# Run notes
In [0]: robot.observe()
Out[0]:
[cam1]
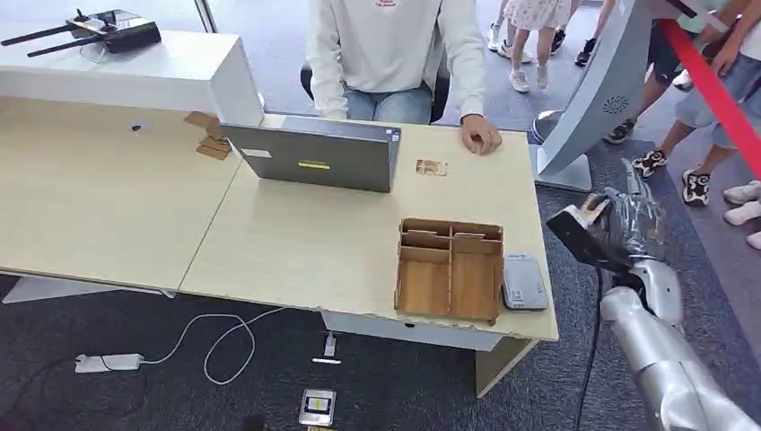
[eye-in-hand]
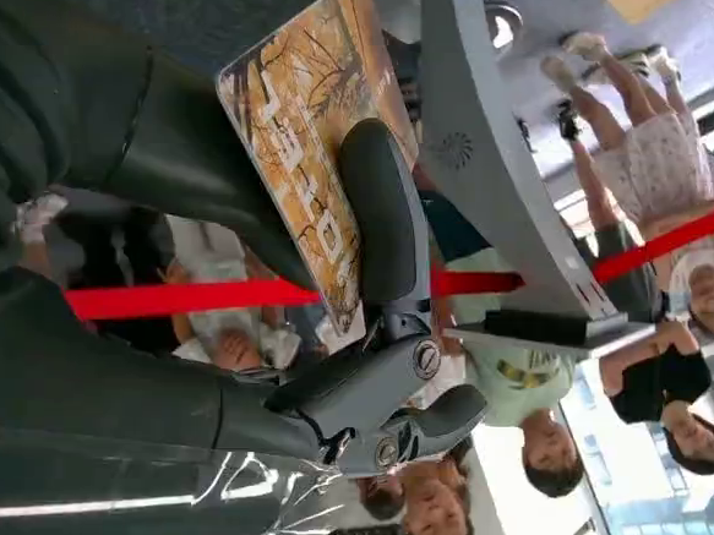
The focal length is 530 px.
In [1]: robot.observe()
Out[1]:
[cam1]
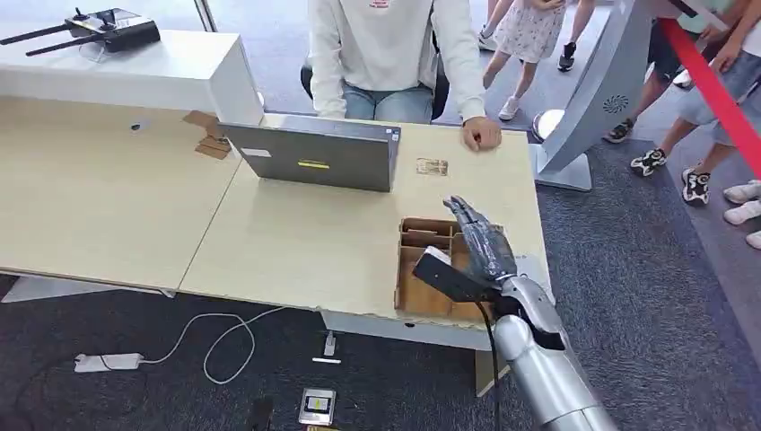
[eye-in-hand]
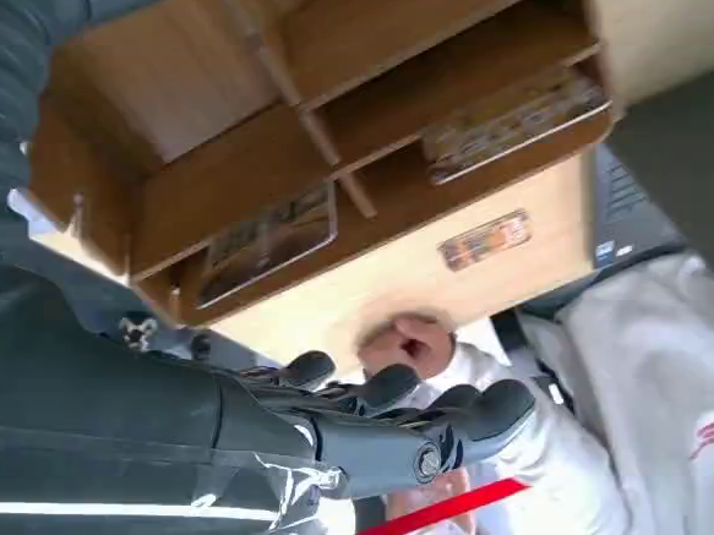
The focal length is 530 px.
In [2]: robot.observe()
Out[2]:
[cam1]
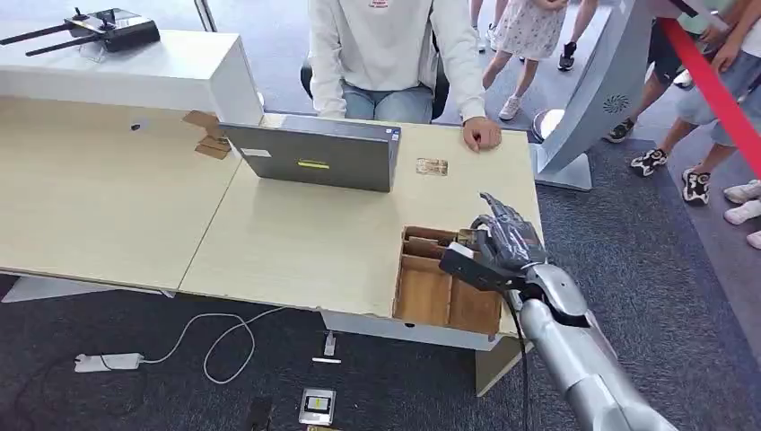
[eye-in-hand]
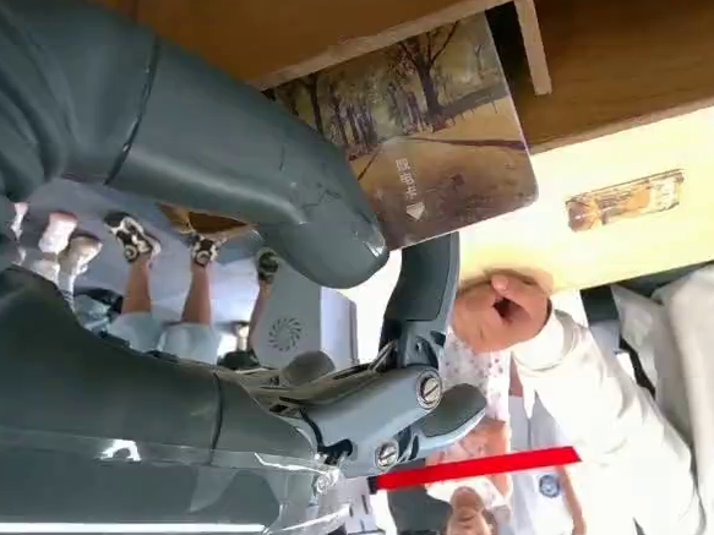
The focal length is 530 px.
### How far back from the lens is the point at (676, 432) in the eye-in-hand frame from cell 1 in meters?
About 0.83 metres from the camera.

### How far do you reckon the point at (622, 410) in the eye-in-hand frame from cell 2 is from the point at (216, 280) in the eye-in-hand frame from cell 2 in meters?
Somewhere around 1.89 metres.

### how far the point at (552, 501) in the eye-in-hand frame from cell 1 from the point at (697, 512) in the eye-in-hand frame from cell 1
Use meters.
0.23 metres

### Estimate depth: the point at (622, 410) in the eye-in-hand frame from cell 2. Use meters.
That's 0.69 metres.

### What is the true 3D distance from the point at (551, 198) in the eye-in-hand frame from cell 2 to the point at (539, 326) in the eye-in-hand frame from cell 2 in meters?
Just about 0.21 metres.

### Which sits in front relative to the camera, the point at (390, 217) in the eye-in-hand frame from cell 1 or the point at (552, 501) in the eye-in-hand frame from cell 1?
The point at (390, 217) in the eye-in-hand frame from cell 1 sits closer.

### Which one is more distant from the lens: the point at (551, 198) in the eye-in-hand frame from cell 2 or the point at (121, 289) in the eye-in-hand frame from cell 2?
Probably the point at (121, 289) in the eye-in-hand frame from cell 2.

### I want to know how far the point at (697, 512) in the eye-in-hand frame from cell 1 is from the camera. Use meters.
About 0.79 metres.

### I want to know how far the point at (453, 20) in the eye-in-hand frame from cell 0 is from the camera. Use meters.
1.27 metres, roughly.

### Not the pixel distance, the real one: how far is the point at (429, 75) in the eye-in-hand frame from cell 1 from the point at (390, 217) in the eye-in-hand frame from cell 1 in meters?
0.06 metres

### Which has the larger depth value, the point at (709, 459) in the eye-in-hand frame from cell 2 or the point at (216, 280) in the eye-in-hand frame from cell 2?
the point at (216, 280) in the eye-in-hand frame from cell 2

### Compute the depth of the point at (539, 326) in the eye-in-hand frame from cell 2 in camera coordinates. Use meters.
It's roughly 0.57 metres from the lens.

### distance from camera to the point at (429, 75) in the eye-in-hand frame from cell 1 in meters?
It's about 0.20 metres away.

